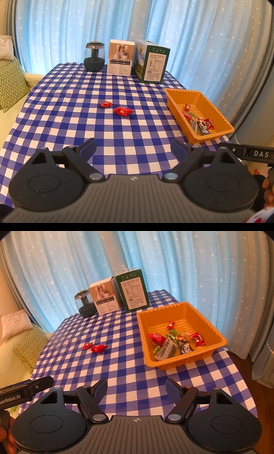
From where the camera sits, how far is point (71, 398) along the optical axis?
3.16 inches

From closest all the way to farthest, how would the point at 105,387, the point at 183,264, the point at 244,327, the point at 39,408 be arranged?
the point at 39,408
the point at 105,387
the point at 183,264
the point at 244,327

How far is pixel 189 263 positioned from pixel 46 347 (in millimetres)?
1044

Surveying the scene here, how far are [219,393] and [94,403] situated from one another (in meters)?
0.084

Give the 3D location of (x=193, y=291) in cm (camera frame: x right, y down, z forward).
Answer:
(41.4, -42.5, 80.5)

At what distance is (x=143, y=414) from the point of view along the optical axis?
265 mm

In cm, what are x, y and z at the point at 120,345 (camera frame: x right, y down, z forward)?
(-5.8, -1.7, 46.8)

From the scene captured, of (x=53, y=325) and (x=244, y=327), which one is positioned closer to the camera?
(x=244, y=327)

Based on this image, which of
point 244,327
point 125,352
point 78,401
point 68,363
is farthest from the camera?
point 244,327

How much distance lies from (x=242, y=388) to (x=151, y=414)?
236 millimetres

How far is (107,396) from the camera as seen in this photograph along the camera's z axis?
32.2 centimetres

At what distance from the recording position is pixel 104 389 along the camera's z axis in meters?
0.113

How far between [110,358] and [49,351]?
400mm

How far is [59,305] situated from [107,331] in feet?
2.937

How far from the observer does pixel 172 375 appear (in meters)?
0.320

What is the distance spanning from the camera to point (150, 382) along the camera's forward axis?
324mm

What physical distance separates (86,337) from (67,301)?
76.3 centimetres

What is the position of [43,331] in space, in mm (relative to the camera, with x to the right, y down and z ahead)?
(-1168, -234, 1293)

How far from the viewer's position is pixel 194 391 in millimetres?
83

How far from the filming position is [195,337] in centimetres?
38.4

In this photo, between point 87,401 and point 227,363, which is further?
point 227,363

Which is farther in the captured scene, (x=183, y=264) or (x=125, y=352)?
(x=183, y=264)

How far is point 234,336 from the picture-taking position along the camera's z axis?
100.5cm
